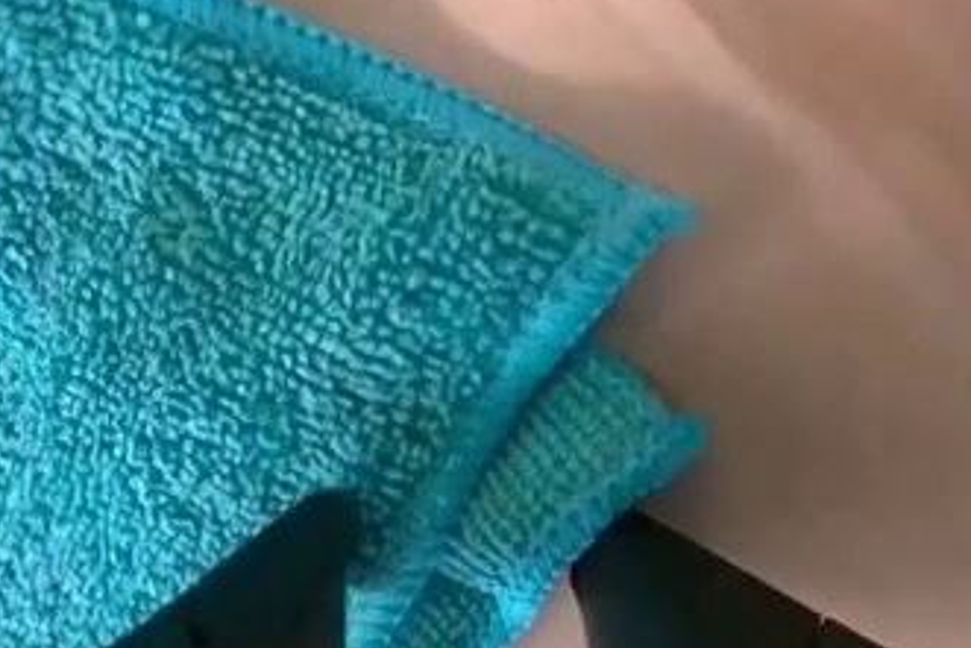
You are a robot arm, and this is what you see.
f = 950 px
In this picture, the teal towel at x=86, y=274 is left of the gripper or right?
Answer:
left
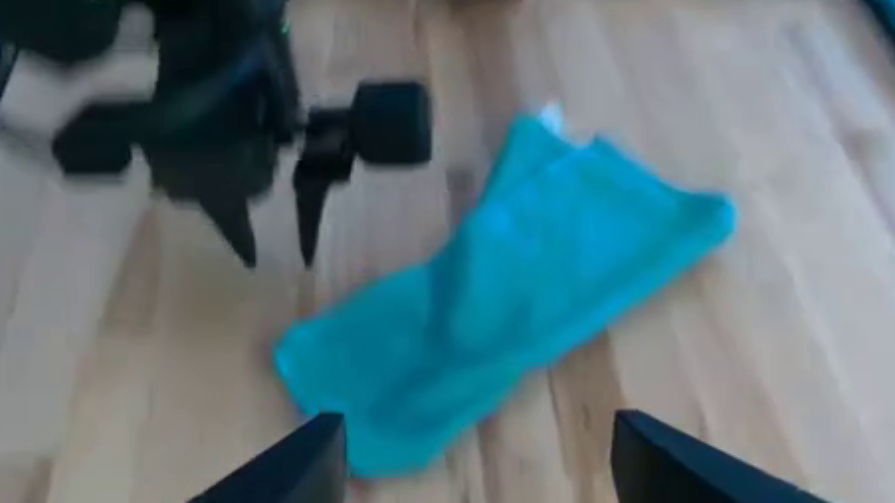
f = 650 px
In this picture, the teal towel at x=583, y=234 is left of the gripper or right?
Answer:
right
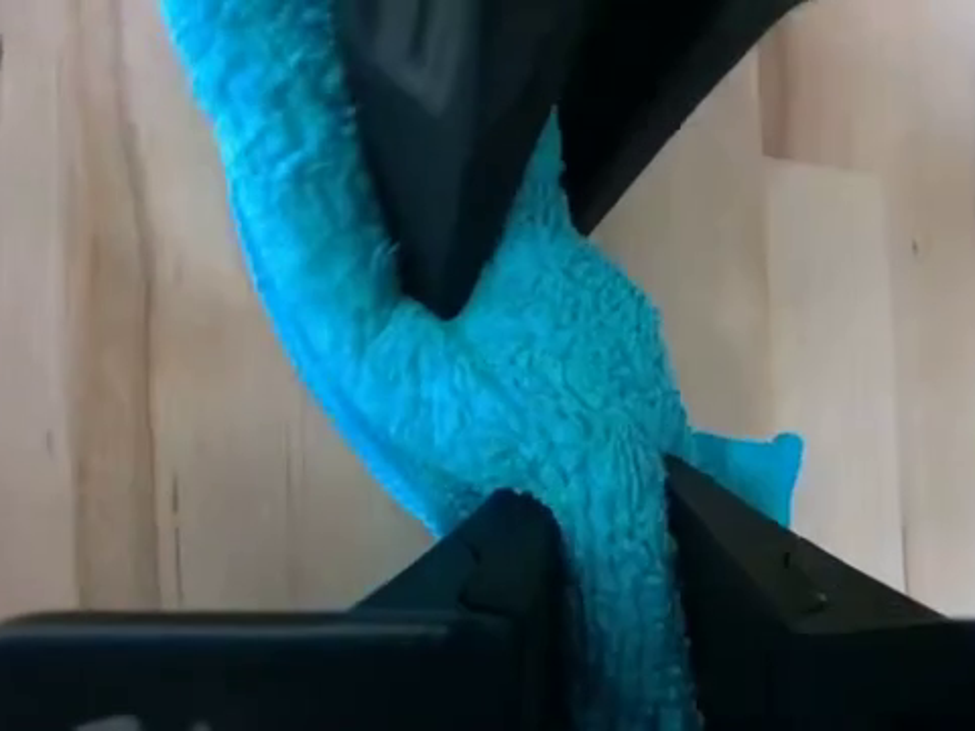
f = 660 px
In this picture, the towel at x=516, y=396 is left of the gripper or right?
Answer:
left
